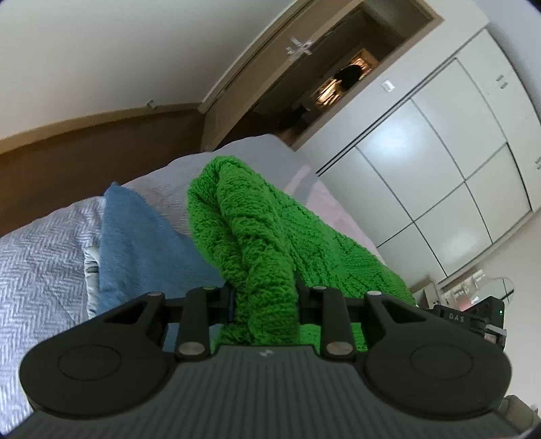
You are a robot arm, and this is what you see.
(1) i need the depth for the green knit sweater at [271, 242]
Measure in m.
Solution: 0.12 m
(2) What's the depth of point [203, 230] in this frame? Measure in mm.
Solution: 132 mm
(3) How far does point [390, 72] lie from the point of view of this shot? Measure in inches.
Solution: 55 in
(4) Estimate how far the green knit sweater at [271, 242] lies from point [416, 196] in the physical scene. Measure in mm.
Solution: 2036 mm
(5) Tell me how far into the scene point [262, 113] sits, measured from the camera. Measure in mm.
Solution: 3919 mm
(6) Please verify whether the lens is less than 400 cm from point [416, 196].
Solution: yes
